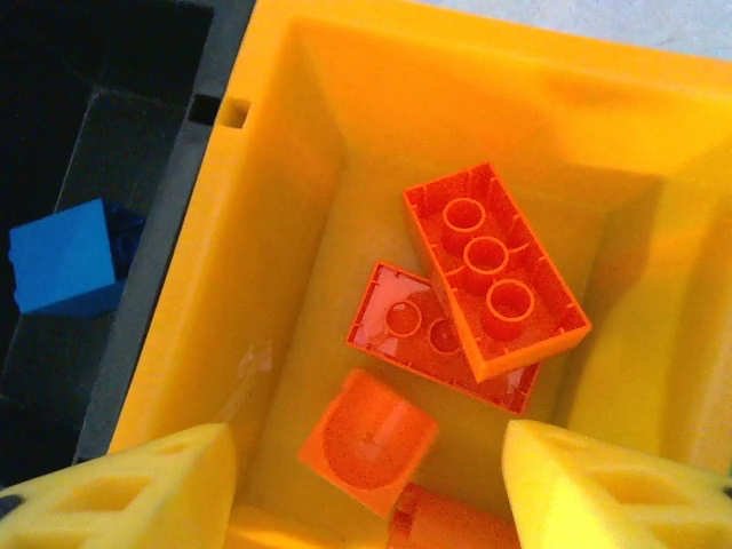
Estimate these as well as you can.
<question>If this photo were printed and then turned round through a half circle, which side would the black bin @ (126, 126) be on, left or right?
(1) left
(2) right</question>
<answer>(2) right</answer>
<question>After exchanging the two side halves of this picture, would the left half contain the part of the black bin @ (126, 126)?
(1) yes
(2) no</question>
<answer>(2) no</answer>
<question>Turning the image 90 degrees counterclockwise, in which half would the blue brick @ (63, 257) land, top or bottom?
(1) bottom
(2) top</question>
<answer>(1) bottom</answer>
